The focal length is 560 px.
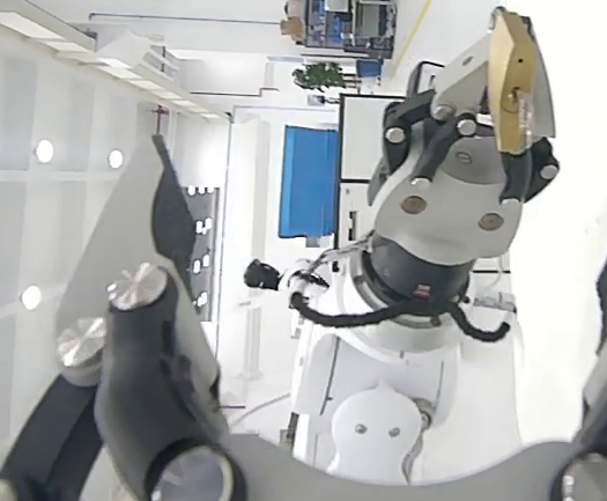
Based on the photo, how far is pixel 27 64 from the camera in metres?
5.63

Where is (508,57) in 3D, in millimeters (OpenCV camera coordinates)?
(86, -81, 216)

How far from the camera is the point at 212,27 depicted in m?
6.41

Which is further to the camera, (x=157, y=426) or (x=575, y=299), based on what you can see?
(x=575, y=299)

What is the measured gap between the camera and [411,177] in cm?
28.7

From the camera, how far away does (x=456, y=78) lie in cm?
25.8

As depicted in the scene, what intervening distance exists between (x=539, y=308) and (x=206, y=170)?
24.071ft

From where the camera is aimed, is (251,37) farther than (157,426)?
Yes

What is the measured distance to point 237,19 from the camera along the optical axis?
20.998ft

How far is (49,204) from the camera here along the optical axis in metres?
6.39

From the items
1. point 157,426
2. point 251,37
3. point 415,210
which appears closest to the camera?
point 157,426

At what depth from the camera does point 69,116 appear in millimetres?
6408

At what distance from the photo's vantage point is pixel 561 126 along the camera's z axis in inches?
19.71

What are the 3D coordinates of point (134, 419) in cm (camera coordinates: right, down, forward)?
(-2.5, 2.4, 9.2)

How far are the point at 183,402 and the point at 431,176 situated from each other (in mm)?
215

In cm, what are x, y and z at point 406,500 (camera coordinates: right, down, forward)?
(1.4, 3.2, 7.9)

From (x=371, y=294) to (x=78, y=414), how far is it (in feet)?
0.91

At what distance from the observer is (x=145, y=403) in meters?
0.09

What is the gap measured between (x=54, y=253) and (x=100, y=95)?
193.7 centimetres

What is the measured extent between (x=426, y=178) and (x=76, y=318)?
20.8cm

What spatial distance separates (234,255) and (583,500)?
7227 millimetres

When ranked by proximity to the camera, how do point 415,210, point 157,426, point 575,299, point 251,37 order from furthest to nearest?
point 251,37
point 575,299
point 415,210
point 157,426

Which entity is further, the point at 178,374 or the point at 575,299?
the point at 575,299
